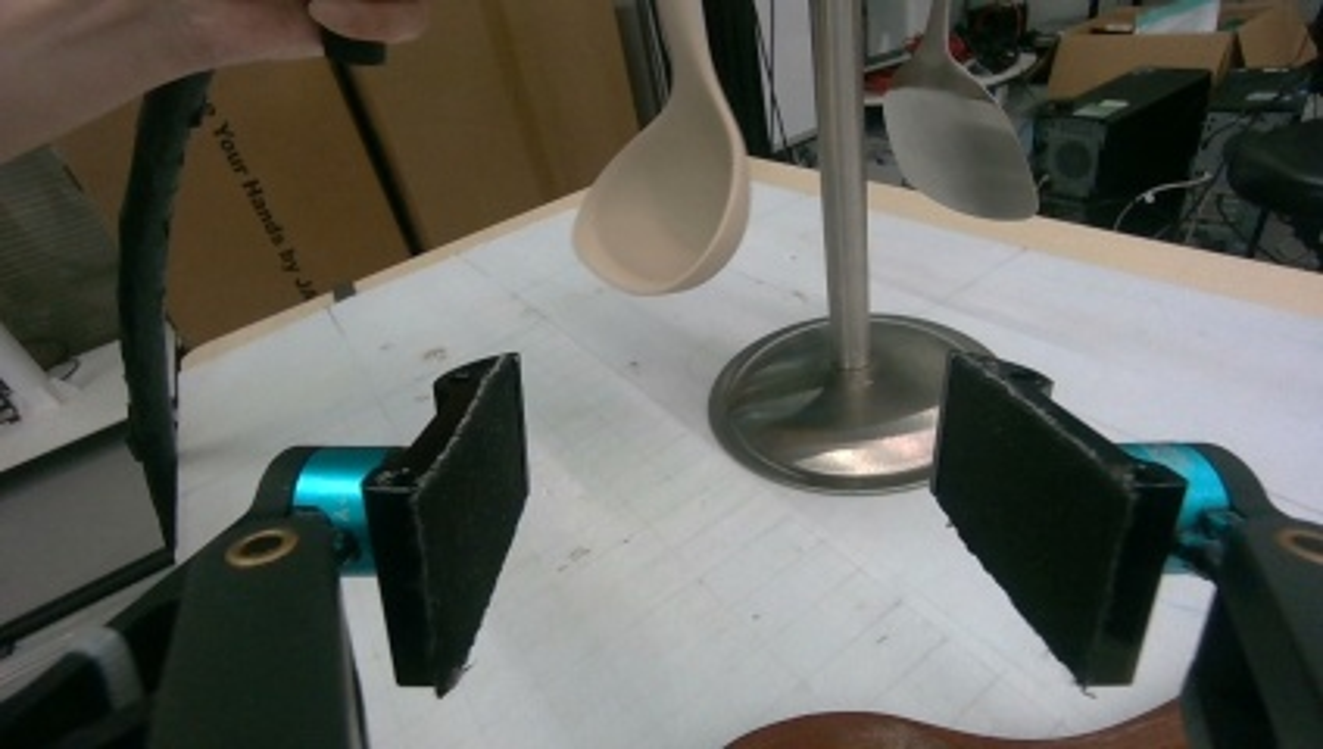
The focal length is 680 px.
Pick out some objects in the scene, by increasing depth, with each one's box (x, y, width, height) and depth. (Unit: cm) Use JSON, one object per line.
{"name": "beige ladle", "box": [883, 0, 156, 218], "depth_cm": 29.6}
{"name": "metal utensil stand", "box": [708, 0, 278, 493], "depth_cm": 32.8}
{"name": "black chair", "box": [1226, 119, 97, 153], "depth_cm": 88.3}
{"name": "black computer tower", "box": [1183, 69, 128, 187], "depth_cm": 136.9}
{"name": "black computer tower", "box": [1033, 69, 178, 165], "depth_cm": 141.6}
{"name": "cardboard box", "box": [56, 59, 353, 287], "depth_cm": 175.8}
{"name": "cardboard box", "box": [353, 0, 284, 250], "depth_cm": 187.4}
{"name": "cardboard box", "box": [1048, 3, 269, 97], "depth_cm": 194.3}

